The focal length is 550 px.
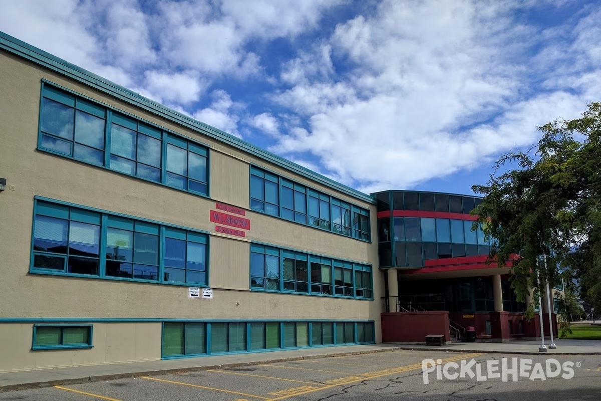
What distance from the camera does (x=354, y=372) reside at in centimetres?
1775

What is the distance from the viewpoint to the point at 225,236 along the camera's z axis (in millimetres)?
23625

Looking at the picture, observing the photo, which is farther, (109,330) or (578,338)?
(578,338)

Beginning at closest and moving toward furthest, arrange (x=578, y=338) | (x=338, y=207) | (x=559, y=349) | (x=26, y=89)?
(x=26, y=89)
(x=559, y=349)
(x=338, y=207)
(x=578, y=338)

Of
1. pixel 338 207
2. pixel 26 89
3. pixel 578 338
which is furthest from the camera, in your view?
pixel 578 338

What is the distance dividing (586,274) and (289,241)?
18.1 m

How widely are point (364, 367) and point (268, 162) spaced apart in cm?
1165

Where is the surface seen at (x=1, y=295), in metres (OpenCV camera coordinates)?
(-8.36, 2.66, 15.26)

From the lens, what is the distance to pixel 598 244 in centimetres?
1017

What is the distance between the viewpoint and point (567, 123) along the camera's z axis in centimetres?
1180

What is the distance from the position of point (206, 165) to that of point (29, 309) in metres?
9.70

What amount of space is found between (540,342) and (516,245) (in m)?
25.6

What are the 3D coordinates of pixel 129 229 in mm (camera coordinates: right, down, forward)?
(-6101, 1027, 19453)

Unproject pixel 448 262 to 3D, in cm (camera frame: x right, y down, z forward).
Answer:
(935, 394, 3444)

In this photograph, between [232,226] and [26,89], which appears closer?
[26,89]

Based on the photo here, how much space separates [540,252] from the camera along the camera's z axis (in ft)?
39.8

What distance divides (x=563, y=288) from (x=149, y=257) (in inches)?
543

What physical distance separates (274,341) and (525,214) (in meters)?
16.5

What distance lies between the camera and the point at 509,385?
13883 mm

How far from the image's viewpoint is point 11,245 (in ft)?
51.3

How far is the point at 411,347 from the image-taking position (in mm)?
29984

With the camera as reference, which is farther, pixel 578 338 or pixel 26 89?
pixel 578 338

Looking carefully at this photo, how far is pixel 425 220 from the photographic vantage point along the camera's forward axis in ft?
119
